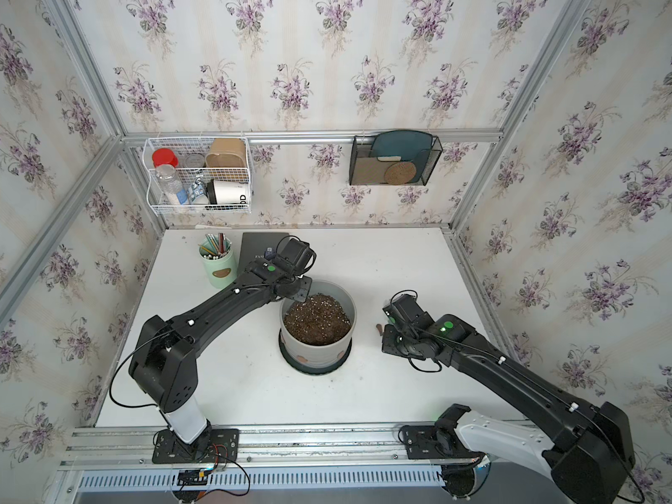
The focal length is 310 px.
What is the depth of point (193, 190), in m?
0.940
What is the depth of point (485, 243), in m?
1.103
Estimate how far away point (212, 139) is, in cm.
93.6
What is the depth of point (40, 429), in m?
0.678
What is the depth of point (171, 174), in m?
0.861
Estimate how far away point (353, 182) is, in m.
1.025
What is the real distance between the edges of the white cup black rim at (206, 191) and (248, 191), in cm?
12.5
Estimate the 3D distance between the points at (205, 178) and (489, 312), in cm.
103.3
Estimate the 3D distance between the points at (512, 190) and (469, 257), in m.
0.309
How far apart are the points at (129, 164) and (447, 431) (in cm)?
115.6
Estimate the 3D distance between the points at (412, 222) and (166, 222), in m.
1.008
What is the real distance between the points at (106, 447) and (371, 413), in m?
0.673
